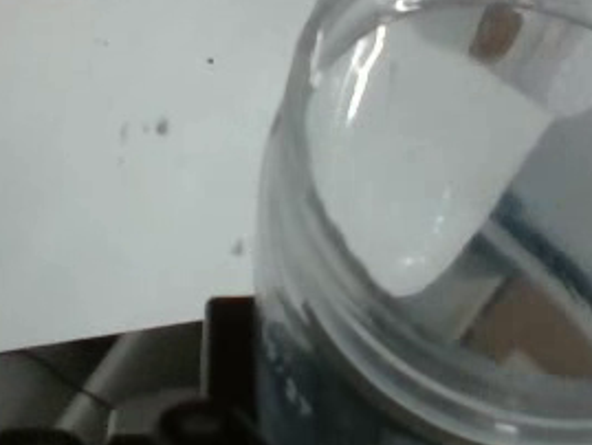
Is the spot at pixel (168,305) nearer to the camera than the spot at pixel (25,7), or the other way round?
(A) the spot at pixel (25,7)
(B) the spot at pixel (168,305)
A
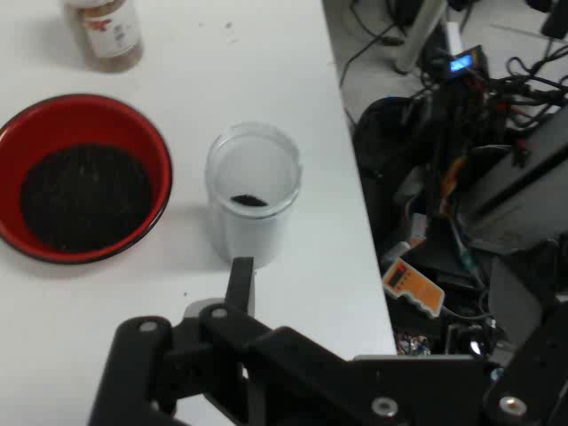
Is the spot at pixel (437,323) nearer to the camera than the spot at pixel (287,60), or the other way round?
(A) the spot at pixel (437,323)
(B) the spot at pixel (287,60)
B
